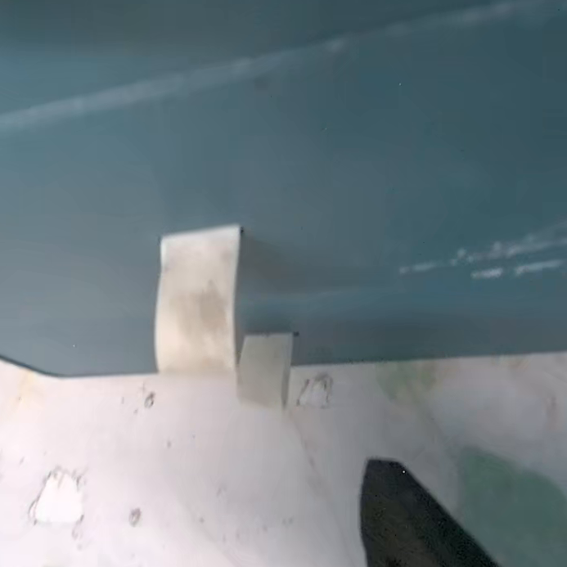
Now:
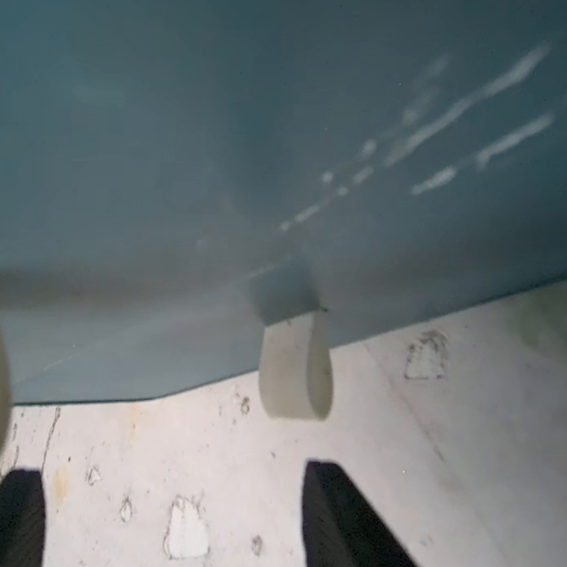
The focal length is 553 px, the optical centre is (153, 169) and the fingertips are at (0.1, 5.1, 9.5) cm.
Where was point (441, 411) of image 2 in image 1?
[319, 430]
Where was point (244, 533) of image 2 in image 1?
[123, 505]
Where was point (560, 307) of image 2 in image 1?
[415, 376]
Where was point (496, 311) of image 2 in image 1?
[372, 369]
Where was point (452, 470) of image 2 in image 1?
[318, 472]
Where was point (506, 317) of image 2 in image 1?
[378, 375]
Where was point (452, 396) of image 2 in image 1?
[330, 421]
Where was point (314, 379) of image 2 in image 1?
[283, 381]
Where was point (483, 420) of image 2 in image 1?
[347, 441]
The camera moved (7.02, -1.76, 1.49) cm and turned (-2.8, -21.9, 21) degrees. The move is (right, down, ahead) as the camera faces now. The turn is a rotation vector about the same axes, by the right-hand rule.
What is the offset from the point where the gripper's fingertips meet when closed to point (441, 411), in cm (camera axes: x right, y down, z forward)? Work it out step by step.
Same point in image 1: (319, 430)
Lens distortion: small
With the camera's turn undone = (319, 430) rotated by (2.8, 21.9, -21) degrees = (691, 322)
Disparity in x = 691 − 441 = 250 px
Pixels from centre = 691 − 153 = 538 px
Depth = (focal length × move right − pixels from centre × move ahead) / disparity = (553 × 7.02 − 538 × 1.49) / 250 = (3882.06 − 801.62) / 250 = 3080.44 / 250 = 12.3 cm
Right of the camera ≈ 6.4 cm
Down from the camera ≈ 5.0 cm
Offset = (right, down, depth) − fingertips = (6.4, 5.0, 12.3) − (0.1, 5.1, 9.5) = (6.3, -0.1, 2.8) cm
Would the fingertips close on that exact spot? no
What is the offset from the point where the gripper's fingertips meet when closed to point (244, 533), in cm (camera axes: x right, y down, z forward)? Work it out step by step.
Same point in image 1: (123, 505)
Lens distortion: small
With the camera's turn undone = (123, 505) rotated by (2.8, 21.9, -21) degrees = (465, 447)
Disparity in x = 465 − 244 = 221 px
Pixels from centre = 465 − 153 = 312 px
Depth = (focal length × move right − pixels from centre × move ahead) / disparity = (553 × 7.02 − 312 × 1.49) / 221 = (3882.06 − 464.88) / 221 = 3417.18 / 221 = 15.5 cm
Right of the camera ≈ 2.5 cm
Down from the camera ≈ 9.5 cm
Offset = (right, down, depth) − fingertips = (2.5, 9.5, 15.5) − (0.1, 5.1, 9.5) = (2.4, 4.4, 6.0) cm
Would the fingertips close on that exact spot? no
